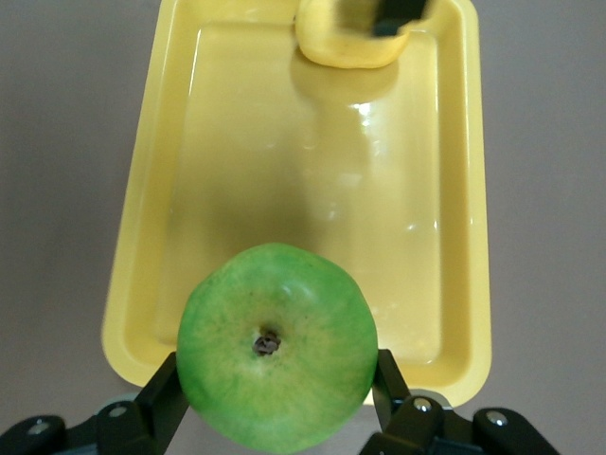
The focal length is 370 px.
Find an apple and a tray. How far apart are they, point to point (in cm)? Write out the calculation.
Apple: pixel (276, 355), depth ~ 12.3 cm
Tray: pixel (312, 190), depth ~ 29.2 cm
Gap in the image plane ~ 7.5 cm
Depth gap = 29.2 - 12.3 = 16.9 cm
Total distance = sqrt(gap in the image plane**2 + depth gap**2) = sqrt(7.5**2 + 16.9**2) = 18.5 cm
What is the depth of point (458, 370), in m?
0.239
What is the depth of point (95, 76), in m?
0.319
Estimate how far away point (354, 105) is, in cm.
30.9
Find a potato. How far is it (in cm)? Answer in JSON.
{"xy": [349, 43], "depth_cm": 28.5}
